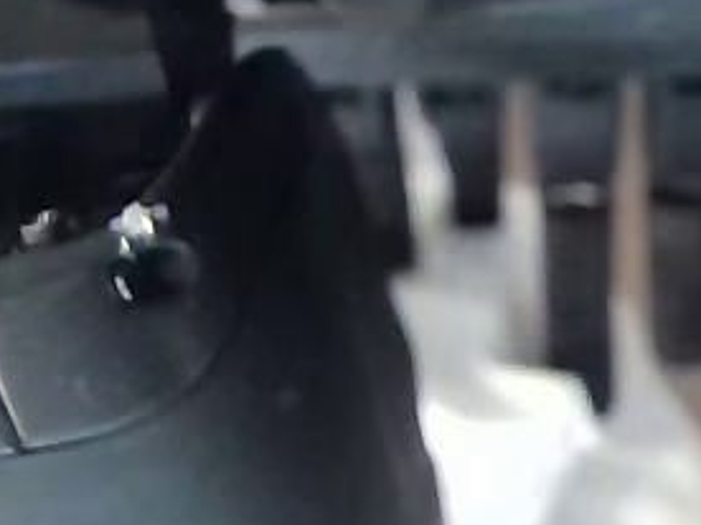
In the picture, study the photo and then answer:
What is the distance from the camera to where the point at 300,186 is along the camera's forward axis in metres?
0.066

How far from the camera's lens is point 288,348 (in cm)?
6.1

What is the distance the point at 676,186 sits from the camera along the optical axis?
0.452 feet

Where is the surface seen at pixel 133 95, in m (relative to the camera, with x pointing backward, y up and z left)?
(-0.061, 0.013, 0.017)

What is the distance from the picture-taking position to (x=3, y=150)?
0.065 meters

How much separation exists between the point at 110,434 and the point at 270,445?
0.038 feet

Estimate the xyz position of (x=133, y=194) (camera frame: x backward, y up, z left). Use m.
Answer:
(-0.058, 0.005, 0.016)

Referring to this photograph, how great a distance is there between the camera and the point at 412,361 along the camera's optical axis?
3.35 inches

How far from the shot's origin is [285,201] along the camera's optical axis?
0.210 feet

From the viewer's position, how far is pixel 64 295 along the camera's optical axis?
2.07 inches

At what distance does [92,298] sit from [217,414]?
0.040 ft

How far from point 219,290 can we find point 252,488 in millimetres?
16

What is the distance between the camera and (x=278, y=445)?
61mm

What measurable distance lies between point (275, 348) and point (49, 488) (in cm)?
1.8

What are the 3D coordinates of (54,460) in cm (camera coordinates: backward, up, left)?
(-5.7, -1.4, 2.0)

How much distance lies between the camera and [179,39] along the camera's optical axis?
2.40 inches
